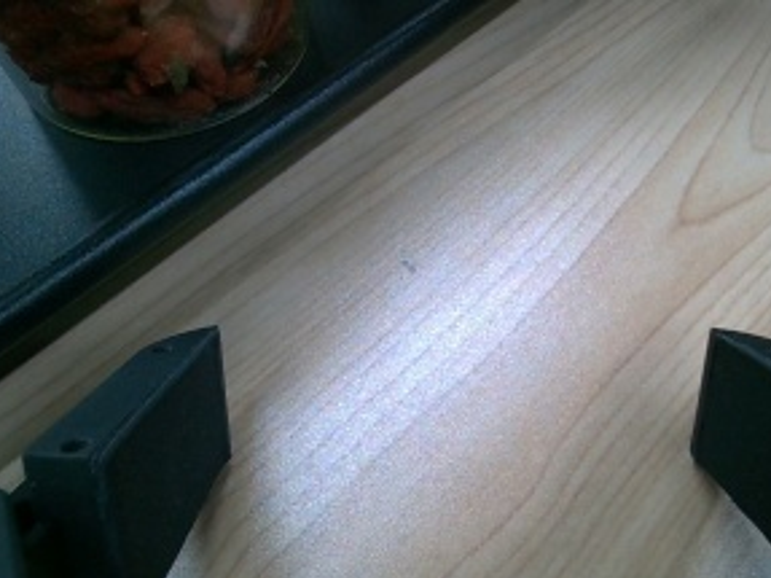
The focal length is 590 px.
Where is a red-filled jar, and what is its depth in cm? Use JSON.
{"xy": [132, 71], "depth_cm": 10.6}
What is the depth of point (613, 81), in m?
0.145
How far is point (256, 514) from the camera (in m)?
0.096
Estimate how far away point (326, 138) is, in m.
0.135
